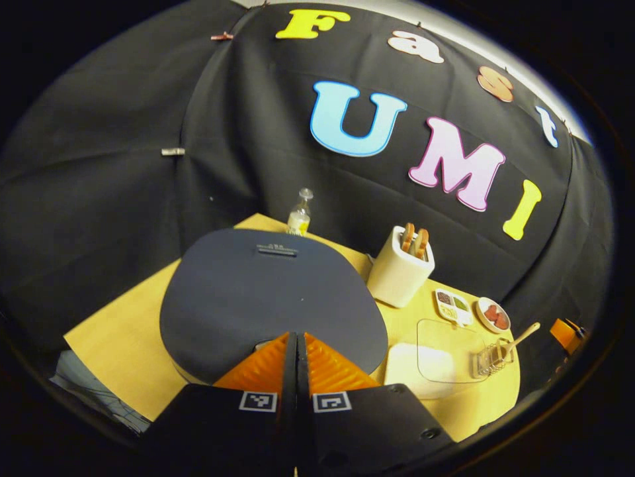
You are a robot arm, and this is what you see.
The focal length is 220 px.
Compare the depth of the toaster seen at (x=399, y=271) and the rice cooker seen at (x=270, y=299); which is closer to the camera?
the rice cooker
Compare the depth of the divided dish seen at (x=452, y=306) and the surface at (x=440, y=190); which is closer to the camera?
the divided dish seen at (x=452, y=306)
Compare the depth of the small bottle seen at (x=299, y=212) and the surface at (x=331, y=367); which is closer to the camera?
the surface at (x=331, y=367)
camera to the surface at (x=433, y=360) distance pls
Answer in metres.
0.358 m
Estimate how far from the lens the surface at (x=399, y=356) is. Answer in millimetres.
356 mm
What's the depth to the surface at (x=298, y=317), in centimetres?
17.8 cm
